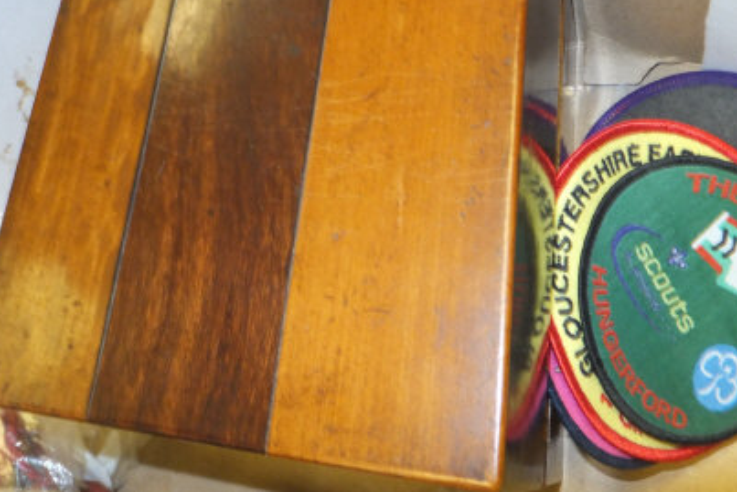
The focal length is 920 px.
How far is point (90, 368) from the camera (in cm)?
25.3
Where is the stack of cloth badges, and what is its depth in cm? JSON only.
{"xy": [683, 266], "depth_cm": 27.9}
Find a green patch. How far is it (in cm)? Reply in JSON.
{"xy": [694, 297], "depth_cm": 27.7}
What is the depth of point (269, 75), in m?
0.256
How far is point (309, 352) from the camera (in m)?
0.230
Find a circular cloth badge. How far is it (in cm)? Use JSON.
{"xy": [567, 260], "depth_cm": 29.4}
